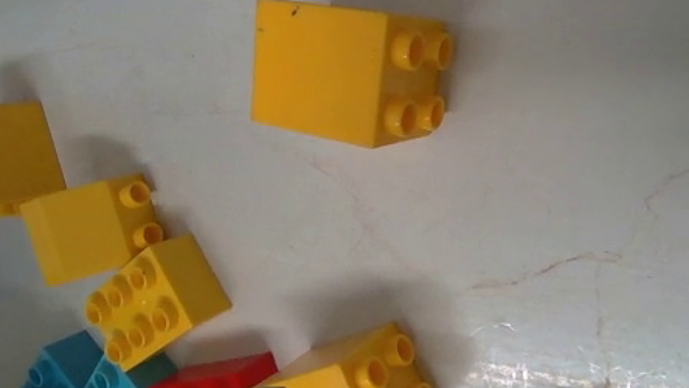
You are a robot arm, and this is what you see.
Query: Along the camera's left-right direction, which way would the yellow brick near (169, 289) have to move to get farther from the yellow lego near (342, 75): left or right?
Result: left
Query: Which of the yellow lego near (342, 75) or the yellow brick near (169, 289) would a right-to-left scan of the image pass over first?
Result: the yellow lego
